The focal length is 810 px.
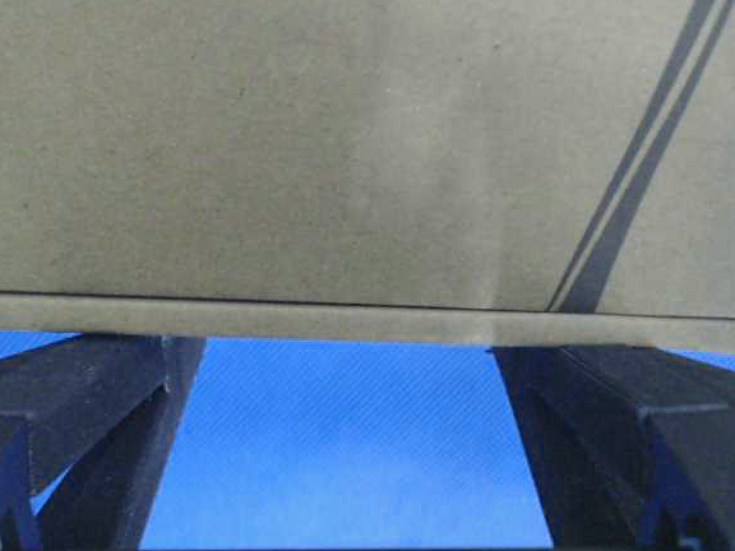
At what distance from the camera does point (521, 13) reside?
107 mm

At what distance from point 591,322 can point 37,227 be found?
0.259 ft

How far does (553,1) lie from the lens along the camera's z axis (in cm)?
10.6

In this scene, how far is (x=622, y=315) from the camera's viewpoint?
0.12 m

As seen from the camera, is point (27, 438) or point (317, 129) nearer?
point (27, 438)

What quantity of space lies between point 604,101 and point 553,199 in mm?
15

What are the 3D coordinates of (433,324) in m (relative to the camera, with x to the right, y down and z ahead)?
(0.009, 0.007, 0.116)

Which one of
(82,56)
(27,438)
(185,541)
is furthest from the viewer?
(185,541)

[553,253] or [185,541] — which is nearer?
[553,253]

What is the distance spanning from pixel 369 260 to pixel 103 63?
44 mm

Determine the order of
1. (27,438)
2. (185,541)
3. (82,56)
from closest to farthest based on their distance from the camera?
(27,438), (82,56), (185,541)

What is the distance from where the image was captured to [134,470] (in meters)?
0.12

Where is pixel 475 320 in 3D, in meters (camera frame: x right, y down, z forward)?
(0.015, 0.006, 0.116)

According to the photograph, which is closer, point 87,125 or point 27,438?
point 27,438

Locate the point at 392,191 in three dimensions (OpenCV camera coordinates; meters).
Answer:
(0.003, -0.012, 0.112)

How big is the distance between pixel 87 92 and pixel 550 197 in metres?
0.07

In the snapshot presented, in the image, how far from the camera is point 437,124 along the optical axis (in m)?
0.11

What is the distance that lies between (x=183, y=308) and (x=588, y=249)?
0.06 metres

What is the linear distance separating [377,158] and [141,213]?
33 millimetres

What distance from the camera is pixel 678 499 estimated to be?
0.263 ft

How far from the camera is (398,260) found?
0.12 m

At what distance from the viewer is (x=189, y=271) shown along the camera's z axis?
0.374 ft

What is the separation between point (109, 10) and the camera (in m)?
0.10
